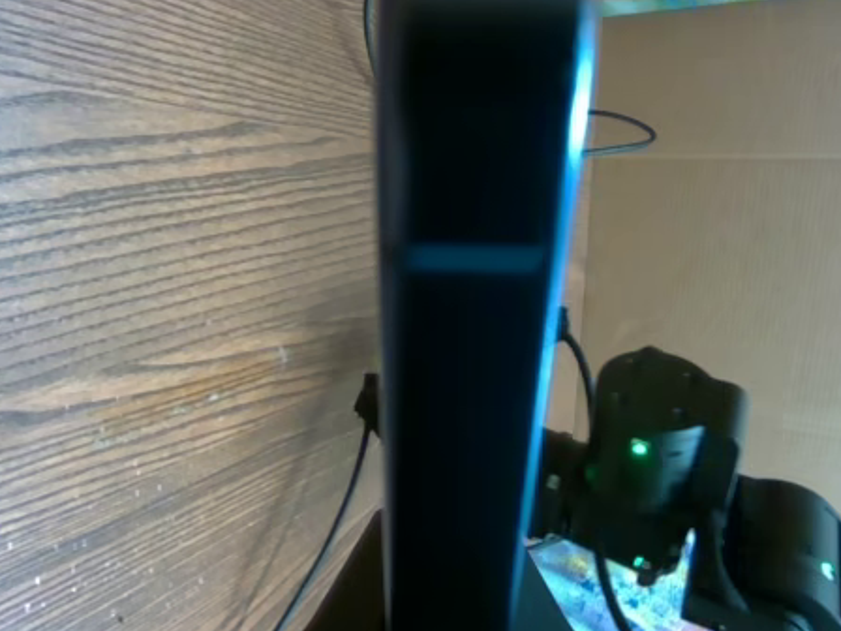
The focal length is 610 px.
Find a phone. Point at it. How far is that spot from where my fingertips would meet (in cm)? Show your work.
Where the fingertips would meet: at (417, 542), depth ~ 9.5 cm
Phone: at (479, 267), depth ~ 4.6 cm
Forward = object depth - fingertip depth = 4.6 - 9.5 = -4.9 cm
Right of the fingertips ~ 0.5 cm
Down from the fingertips ~ -3.8 cm
Straight-line distance = sqrt(forward**2 + right**2 + down**2) = sqrt((-4.9)**2 + 0.5**2 + (-3.8)**2) = 6.2 cm
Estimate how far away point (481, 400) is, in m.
0.051
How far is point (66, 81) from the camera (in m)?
0.247
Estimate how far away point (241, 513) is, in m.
0.364
